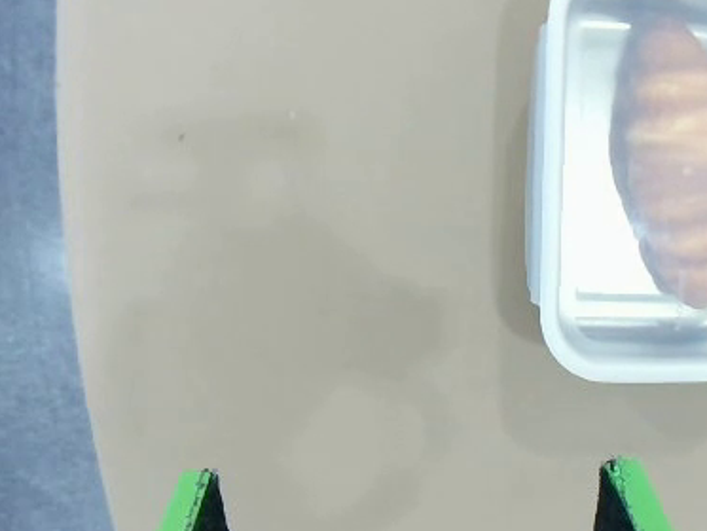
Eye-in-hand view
### What's the distance from my viewpoint to pixel (285, 25)? Answer in a sentence.
Pixel (285, 25) is at a depth of 34.4 centimeters.

### Tell me the distance from the viewpoint to pixel (431, 346). Answer in a sentence.
Relative to the camera, pixel (431, 346) sits at a depth of 35.9 centimeters.

### Under 50 centimeters from the camera, pixel (632, 310)?
yep

### Is pixel (524, 164) less than 73 centimeters from the camera?
yep

### Pixel (431, 346) from pixel (632, 310), distance? Answer in a sentence.
The distance separating pixel (431, 346) and pixel (632, 310) is roughly 10.9 centimeters.

### Compute the depth of pixel (76, 184) in camera coordinates. Answer in a sentence.
Pixel (76, 184) lies at roughly 36.6 centimeters from the camera.

